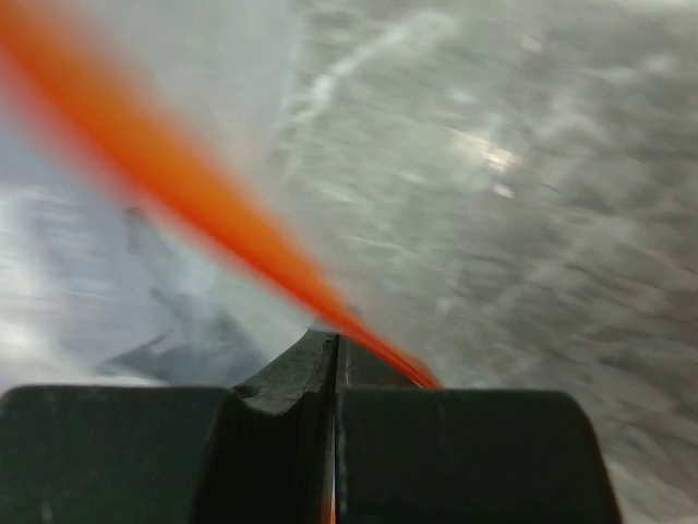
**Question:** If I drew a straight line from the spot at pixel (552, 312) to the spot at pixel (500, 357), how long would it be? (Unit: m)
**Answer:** 0.04 m

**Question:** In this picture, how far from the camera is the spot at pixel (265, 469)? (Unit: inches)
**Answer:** 2 in

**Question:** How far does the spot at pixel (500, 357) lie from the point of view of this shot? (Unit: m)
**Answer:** 0.20 m

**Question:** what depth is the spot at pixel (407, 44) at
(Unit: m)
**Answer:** 0.19 m

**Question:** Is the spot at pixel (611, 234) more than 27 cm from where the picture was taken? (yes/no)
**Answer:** no

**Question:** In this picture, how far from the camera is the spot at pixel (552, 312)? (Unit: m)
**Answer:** 0.18 m

